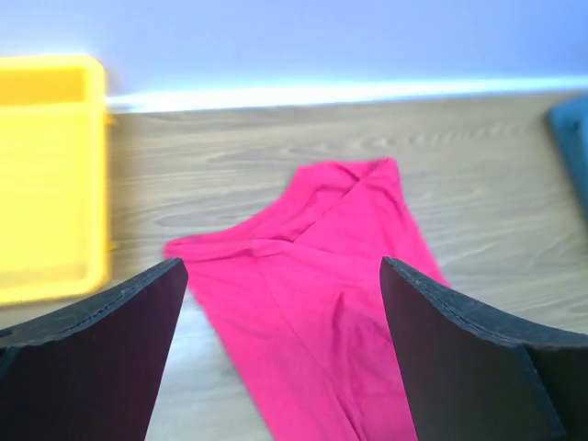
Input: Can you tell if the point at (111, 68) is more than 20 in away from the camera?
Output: no
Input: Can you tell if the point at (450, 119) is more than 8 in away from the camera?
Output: yes
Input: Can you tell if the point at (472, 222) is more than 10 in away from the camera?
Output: yes
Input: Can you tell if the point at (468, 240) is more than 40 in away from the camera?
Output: no
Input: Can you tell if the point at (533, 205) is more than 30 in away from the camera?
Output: no
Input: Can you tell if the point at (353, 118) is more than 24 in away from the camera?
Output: no
